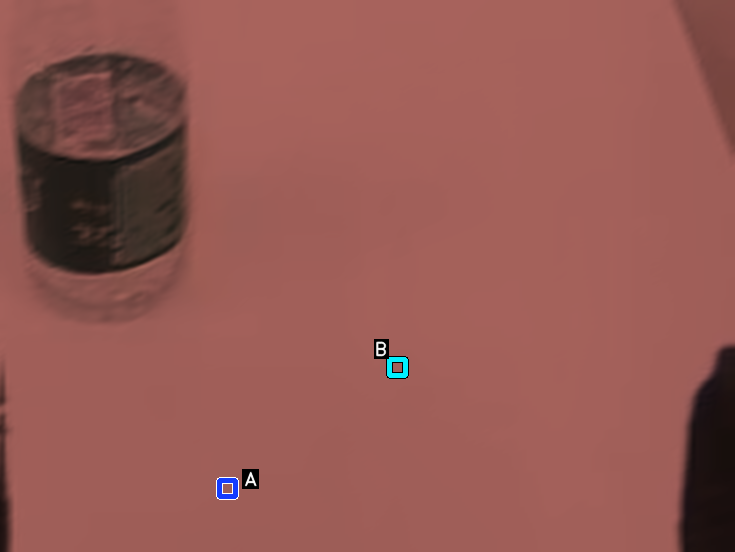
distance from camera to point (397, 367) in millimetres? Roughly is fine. ~496 millimetres
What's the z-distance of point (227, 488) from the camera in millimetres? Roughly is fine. ~450 millimetres
